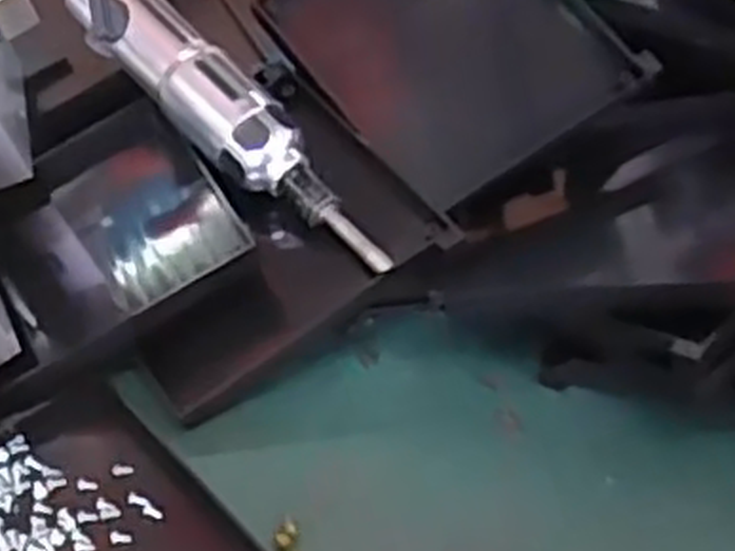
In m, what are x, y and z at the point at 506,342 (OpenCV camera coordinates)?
(0.062, 0.031, 0.525)

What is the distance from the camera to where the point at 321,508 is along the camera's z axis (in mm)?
446

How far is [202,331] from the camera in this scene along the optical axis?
50.0cm

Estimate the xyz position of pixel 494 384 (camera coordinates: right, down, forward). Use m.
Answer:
(0.056, 0.049, 0.510)

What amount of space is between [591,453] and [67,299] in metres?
0.28

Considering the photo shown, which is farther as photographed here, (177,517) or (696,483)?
(696,483)

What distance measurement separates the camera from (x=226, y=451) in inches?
18.13

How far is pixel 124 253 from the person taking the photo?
63.0cm

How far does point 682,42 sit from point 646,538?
0.28m

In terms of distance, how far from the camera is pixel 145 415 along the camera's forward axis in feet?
1.52

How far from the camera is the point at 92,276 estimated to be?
598 mm

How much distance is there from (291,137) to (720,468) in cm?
23.2

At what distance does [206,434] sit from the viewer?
470mm

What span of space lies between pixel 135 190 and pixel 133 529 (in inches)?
10.92

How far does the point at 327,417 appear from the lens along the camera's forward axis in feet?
1.59

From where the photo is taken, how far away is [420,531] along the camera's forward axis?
443 mm

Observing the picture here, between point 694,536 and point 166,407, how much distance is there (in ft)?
0.72

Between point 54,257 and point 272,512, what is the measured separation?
21.8 cm

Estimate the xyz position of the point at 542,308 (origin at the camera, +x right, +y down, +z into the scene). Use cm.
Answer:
(7.8, 1.6, 52.8)

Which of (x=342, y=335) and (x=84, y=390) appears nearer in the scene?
(x=84, y=390)
